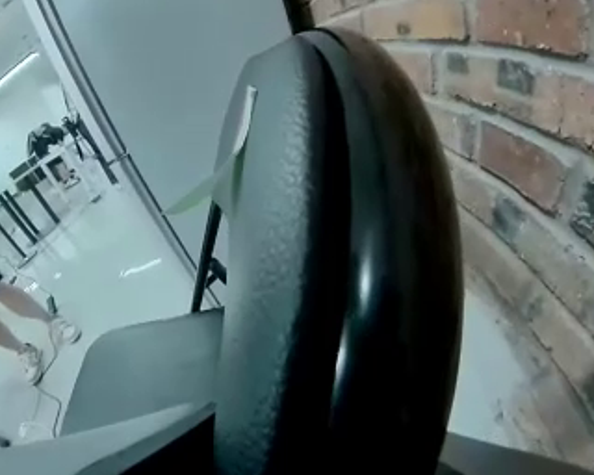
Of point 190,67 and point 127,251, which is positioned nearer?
point 190,67

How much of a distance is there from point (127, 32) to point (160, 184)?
0.394m

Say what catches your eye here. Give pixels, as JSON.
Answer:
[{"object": "backrest", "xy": [331, 268]}]

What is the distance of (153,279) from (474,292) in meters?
1.524

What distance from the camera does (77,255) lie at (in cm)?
199.3

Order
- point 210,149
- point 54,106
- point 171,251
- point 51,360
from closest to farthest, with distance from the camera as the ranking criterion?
1. point 210,149
2. point 171,251
3. point 51,360
4. point 54,106

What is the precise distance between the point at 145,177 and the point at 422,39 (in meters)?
0.706

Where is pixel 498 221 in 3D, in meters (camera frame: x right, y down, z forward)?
(0.202, -0.020, 0.255)

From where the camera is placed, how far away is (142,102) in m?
0.604

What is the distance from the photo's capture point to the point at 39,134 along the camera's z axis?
2772 millimetres

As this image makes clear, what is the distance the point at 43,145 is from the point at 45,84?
81.2 cm

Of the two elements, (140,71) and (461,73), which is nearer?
(461,73)

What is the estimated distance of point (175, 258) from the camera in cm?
88.3

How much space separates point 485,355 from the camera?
1.045ft

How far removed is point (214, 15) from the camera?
535mm

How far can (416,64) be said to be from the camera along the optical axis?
11.95 inches

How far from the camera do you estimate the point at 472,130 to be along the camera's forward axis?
0.255 metres

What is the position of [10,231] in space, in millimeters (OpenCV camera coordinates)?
(-3647, -201, 2589)
